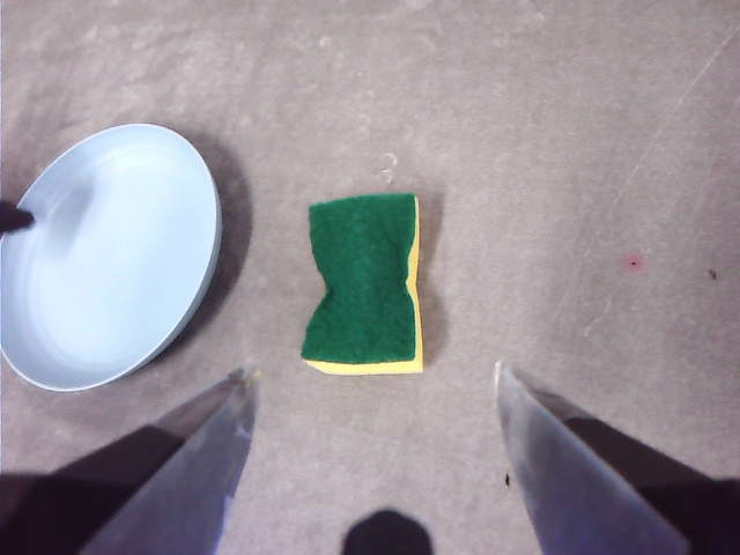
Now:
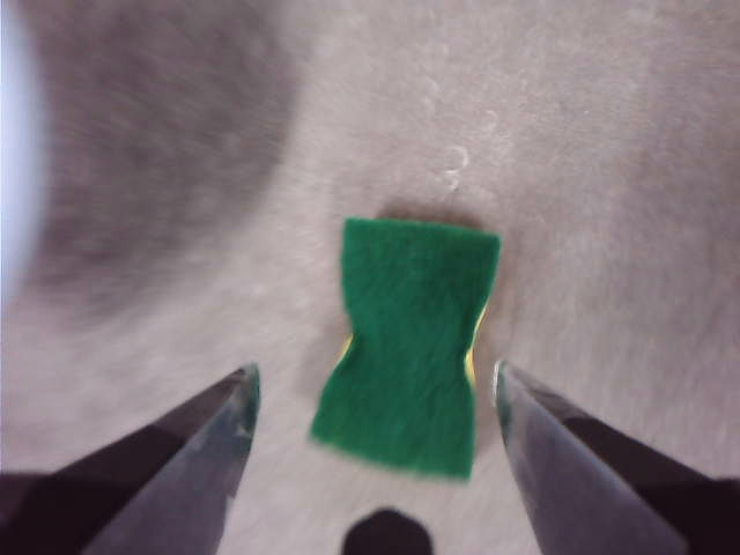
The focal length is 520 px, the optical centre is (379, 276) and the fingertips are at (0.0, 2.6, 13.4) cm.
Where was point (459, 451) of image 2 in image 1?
[405, 338]
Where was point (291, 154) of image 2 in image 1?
[275, 184]
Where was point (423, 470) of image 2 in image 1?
[382, 357]
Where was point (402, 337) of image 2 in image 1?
[355, 273]
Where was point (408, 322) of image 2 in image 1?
[358, 262]
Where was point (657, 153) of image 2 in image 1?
[525, 125]
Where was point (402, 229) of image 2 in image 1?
[347, 202]
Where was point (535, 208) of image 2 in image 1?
[447, 181]
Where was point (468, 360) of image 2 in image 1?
[408, 283]
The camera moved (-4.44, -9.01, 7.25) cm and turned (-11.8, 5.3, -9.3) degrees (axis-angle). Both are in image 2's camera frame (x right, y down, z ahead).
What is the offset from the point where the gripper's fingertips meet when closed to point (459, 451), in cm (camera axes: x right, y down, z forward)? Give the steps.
Same point in image 1: (405, 338)
Lens distortion: small
Corrected for the turn = (405, 338) rotated by (11.8, -5.3, 9.3) degrees = (355, 230)
Shift in y = 230 - 451 = -221 px
Pixels from centre = 230 - 276 = -46 px
Depth = (focal length × move down - pixels from centre × move ahead) / shift = (520 × (-9.01) - (-46) × 7.25) / (-221) = (-4685.2 - (-333.5)) / (-221) = -4351.7 / (-221) = 19.7 cm
Right of the camera = (x - centre x) × depth / focal length = (459 - 379) × 19.7 / 520 = 3.0 cm
Down from the camera = (y - centre y) × depth / focal length = (451 - 276) × 19.7 / 520 = 6.6 cm
Offset = (right, down, depth) - fingertips = (3.0, 6.6, 19.7) - (0.0, 2.6, 13.4) = (3.0, 4.0, 6.3) cm
Between the fingers? no
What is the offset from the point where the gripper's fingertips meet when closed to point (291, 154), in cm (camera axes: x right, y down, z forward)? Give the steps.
Same point in image 1: (275, 184)
Lens distortion: small
Corrected for the turn = (275, 184) rotated by (11.8, -5.3, 9.3) degrees = (242, 43)
Shift in y = 43 - 154 = -111 px
Pixels from centre = 43 - 276 = -233 px
Depth = (focal length × move down - pixels from centre × move ahead) / shift = (520 × (-9.01) - (-233) × 7.25) / (-111) = (-4685.2 - (-1689.25)) / (-111) = -2995.95 / (-111) = 27.0 cm
Right of the camera = (x - centre x) × depth / focal length = (291 - 379) × 27.0 / 520 = -4.6 cm
Down from the camera = (y - centre y) × depth / focal length = (154 - 276) × 27.0 / 520 = -6.3 cm
Offset = (right, down, depth) - fingertips = (-4.6, -6.3, 27.0) - (0.0, 2.6, 13.4) = (-4.6, -8.9, 13.6) cm
Between the fingers? no
